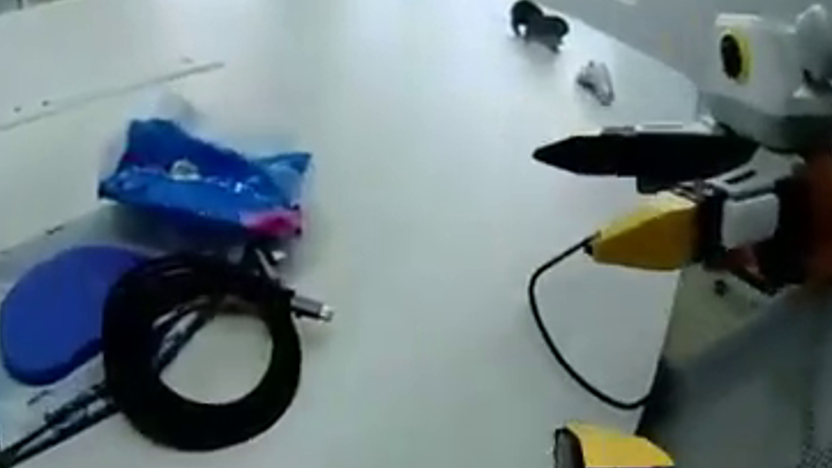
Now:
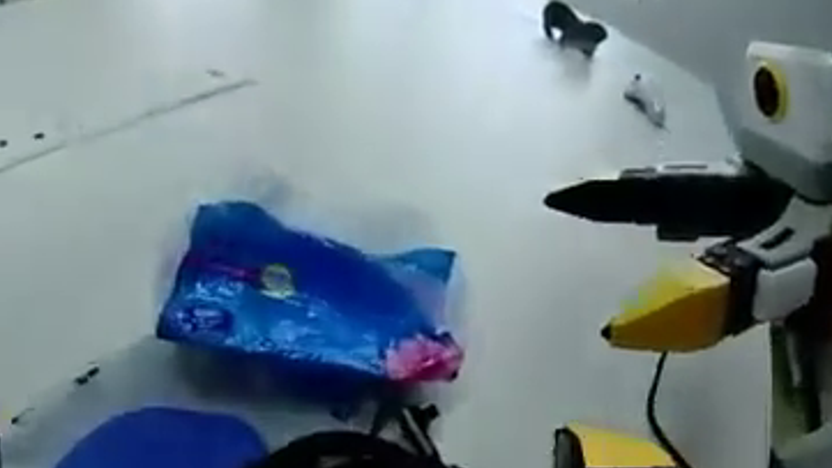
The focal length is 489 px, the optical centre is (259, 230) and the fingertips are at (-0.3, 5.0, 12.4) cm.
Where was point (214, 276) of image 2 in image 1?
[140, 165]
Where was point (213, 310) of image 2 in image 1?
[136, 183]
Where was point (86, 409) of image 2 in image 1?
[48, 247]
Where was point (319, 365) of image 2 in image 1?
[200, 218]
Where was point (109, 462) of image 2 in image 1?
[55, 276]
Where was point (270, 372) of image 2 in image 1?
[174, 231]
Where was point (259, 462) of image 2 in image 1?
[133, 270]
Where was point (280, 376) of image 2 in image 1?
[181, 231]
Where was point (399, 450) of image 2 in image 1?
[248, 273]
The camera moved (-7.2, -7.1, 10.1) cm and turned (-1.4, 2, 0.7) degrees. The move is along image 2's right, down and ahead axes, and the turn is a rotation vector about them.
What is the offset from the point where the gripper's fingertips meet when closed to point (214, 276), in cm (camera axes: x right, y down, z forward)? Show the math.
Same point in image 1: (140, 165)
Lens distortion: small
With the camera's turn undone = (140, 165) rotated by (1.4, -2, -0.7) degrees = (120, 154)
Disparity in y = 154 - 276 = -122 px
Pixels from centre = 154 - 230 = -76 px
Depth = (focal length × move down - pixels from centre × move ahead) / disparity = (489 × (-7.1) - (-76) × 10.1) / (-122) = (-3471.9 - (-767.6)) / (-122) = -2704.3 / (-122) = 22.2 cm
Right of the camera = (x - centre x) × depth / focal length = (214 - 259) × 22.2 / 489 = -2.0 cm
Down from the camera = (y - centre y) × depth / focal length = (276 - 230) × 22.2 / 489 = 2.1 cm
From the fingertips = (right, down, depth) - fingertips = (-2.0, 2.1, 22.2) - (-0.3, 5.0, 12.4) = (-1.7, -2.9, 9.8) cm
Between the fingers? no
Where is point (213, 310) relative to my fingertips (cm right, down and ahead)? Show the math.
Same point in image 1: (136, 183)
Lens distortion: small
With the camera's turn undone = (136, 183) rotated by (1.4, -2, -0.7) degrees = (117, 172)
Disparity in y = 172 - 310 = -138 px
Pixels from centre = 172 - 230 = -58 px
Depth = (focal length × move down - pixels from centre × move ahead) / disparity = (489 × (-7.1) - (-58) × 10.1) / (-138) = (-3471.9 - (-585.8)) / (-138) = -2886.1 / (-138) = 20.9 cm
Right of the camera = (x - centre x) × depth / focal length = (213 - 259) × 20.9 / 489 = -2.0 cm
Down from the camera = (y - centre y) × depth / focal length = (310 - 230) × 20.9 / 489 = 3.4 cm
From the fingertips = (right, down, depth) - fingertips = (-2.0, 3.4, 20.9) - (-0.3, 5.0, 12.4) = (-1.7, -1.6, 8.5) cm
Between the fingers? no
